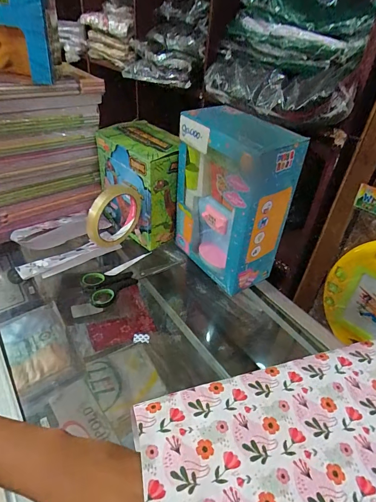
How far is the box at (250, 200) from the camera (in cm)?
45.3
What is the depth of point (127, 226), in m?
0.462
